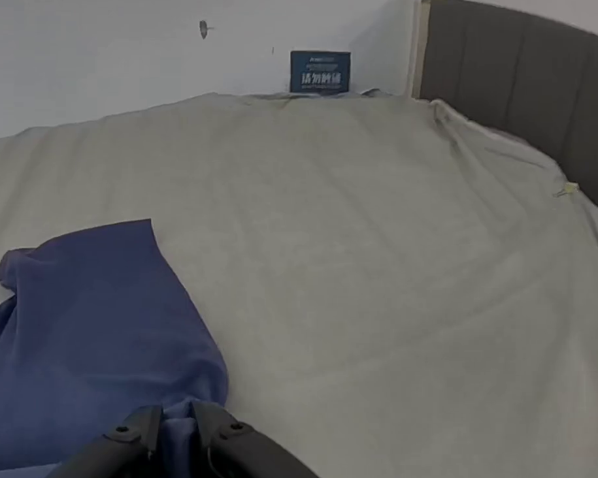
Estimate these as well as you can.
- Which one's further back, the point at <415, 8> or the point at <235, 170>?
(A) the point at <415, 8> (B) the point at <235, 170>
- (A)
- Could you estimate how far the point at <127, 279> is from the camera?
(A) 0.489 meters (B) 0.301 meters
- (B)
- Estimate the true distance between the point at <68, 353> and the point at <415, 8>.
(A) 2.202 meters (B) 1.149 meters
- (B)
- Need depth of the point at <330, 269> from the camera.
(A) 0.362 meters (B) 0.755 meters
- (A)
